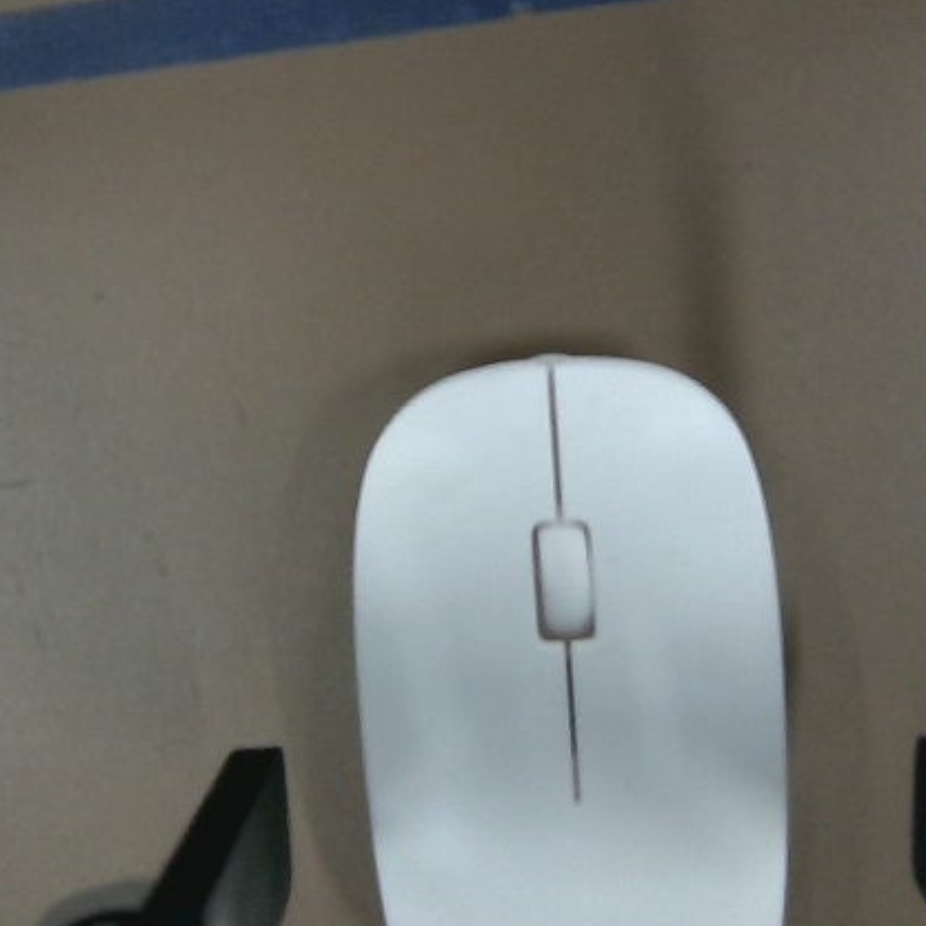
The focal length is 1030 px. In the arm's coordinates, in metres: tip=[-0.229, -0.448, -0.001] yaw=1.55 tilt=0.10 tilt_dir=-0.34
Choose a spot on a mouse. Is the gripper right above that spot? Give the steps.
Mouse: pixel (569, 647)
Where the gripper would land: (596, 771)
Error right in the image ~ -0.004 m
Error up in the image ~ 0.030 m
Image right, in the arm's axes = (cos(yaw), sin(yaw)) = (cos(1.55), sin(1.55)) = (0.021, 1.000)
Image up, in the arm's axes = (-sin(yaw), cos(yaw)) = (-1.000, 0.021)
Move = error right * image right + error up * image up = -0.004 * (0.021, 1.000) + 0.030 * (-1.000, 0.021) = (-0.030, -0.003) m
Goal = tip + move = (-0.229, -0.448) + (-0.030, -0.003) = (-0.259, -0.451) m
Distance to move = sqrt((-0.030)**2 + (-0.003)**2) = 0.030 m
Lined up (within 0.02 m)? 0.030 >= 0.02, so no
